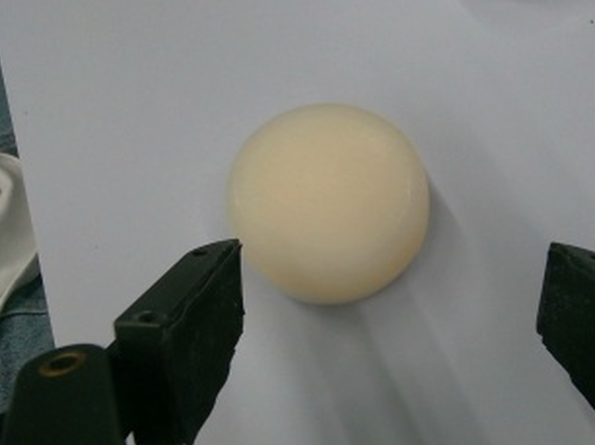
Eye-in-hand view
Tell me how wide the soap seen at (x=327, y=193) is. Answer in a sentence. A grasp on the soap seen at (x=327, y=193) requires a jaw opening of about 65 millimeters.
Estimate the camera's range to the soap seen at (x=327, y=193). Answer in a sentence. The distance from the camera to the soap seen at (x=327, y=193) is 132 millimeters.
